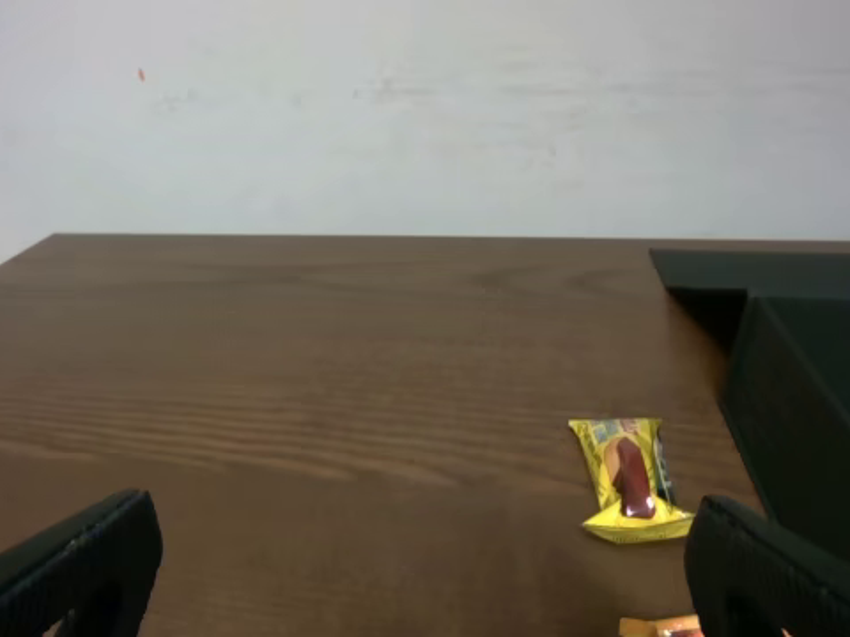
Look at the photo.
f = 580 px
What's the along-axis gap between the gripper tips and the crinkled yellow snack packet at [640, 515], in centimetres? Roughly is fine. 13cm
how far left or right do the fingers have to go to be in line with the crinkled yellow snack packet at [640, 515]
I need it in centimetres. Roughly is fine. Right 10cm
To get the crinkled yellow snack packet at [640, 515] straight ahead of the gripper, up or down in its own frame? Down
